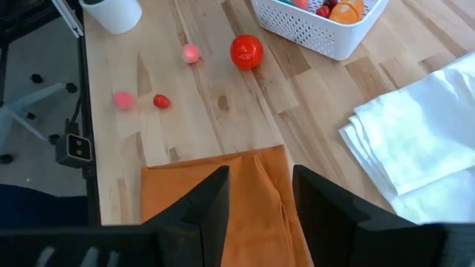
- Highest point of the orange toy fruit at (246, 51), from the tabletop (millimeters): 44
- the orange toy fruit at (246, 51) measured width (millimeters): 53
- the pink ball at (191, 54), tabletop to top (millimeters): 27
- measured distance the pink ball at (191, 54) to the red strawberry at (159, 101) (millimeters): 100
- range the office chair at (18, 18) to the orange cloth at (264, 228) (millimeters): 810
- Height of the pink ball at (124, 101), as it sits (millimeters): 23
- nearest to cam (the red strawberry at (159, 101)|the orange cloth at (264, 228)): orange cloth
